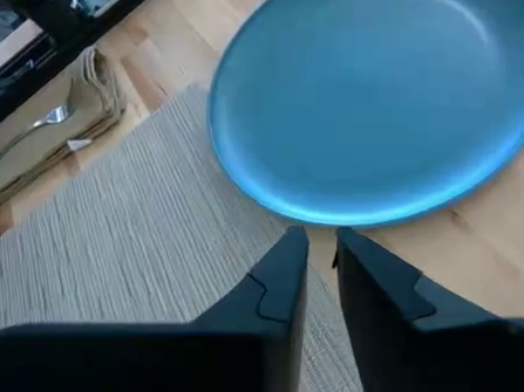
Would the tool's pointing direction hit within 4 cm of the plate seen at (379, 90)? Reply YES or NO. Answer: NO
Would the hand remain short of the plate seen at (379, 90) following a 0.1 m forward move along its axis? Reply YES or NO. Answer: YES
